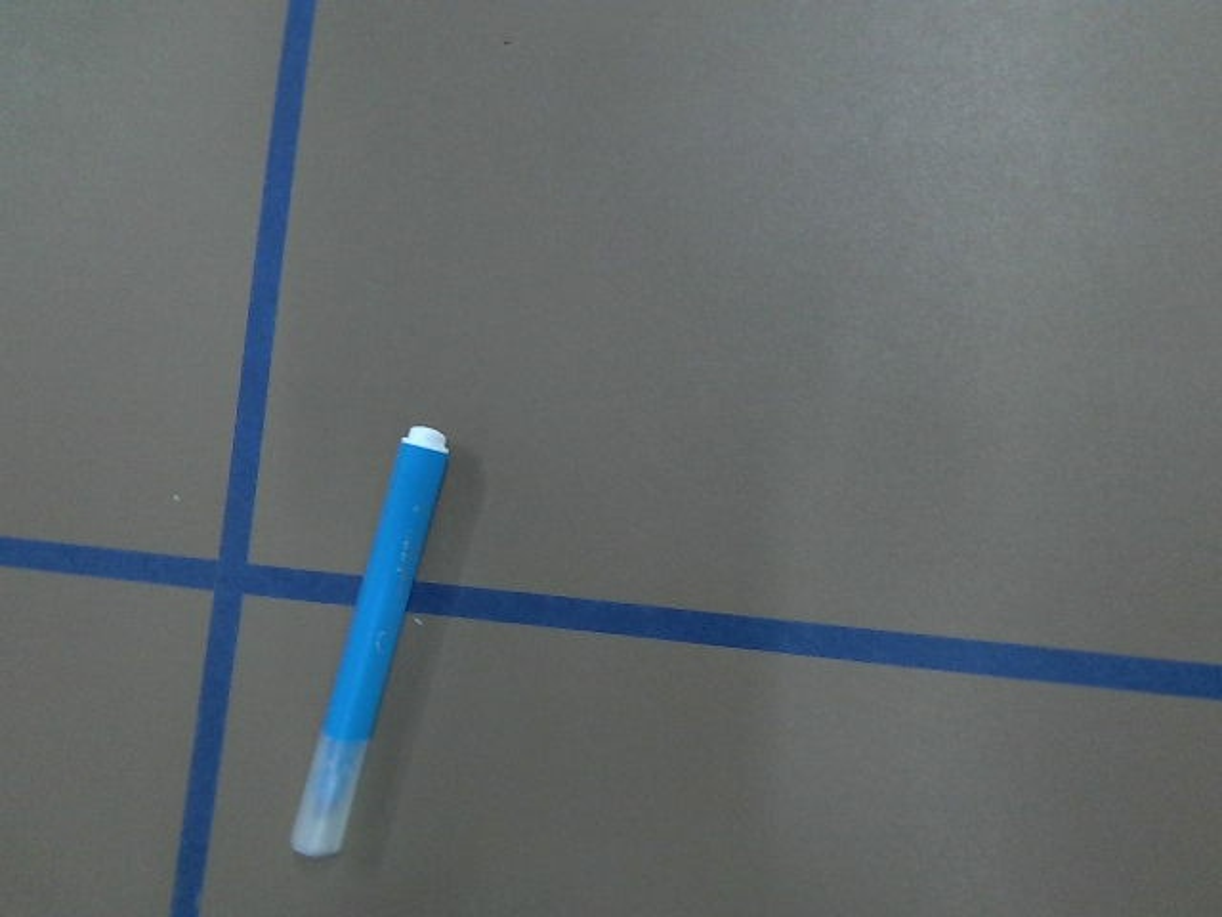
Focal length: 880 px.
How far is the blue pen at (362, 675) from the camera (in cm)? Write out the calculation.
True span ≈ 13.3 cm
Opposite edges: (312, 855), (431, 430)
Apparent span = √((431 - 312)² + (855 - 430)²) = 441 px
Depth = focal length × true span / apparent span = 880 × 13.3 / 441 = 26.5 cm
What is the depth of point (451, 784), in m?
0.274
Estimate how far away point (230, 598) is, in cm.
28.7
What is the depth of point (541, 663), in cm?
27.4
